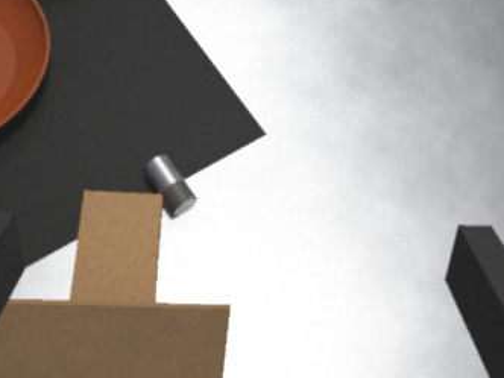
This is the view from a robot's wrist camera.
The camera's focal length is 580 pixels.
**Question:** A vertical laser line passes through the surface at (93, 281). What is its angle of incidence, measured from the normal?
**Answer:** 0 degrees

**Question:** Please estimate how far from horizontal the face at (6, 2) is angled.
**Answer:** 34 degrees

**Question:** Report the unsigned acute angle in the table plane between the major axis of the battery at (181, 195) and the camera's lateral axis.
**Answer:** 54 degrees

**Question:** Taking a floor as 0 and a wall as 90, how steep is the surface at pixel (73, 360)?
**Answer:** 52 degrees

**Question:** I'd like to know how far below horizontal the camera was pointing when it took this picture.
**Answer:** 66 degrees

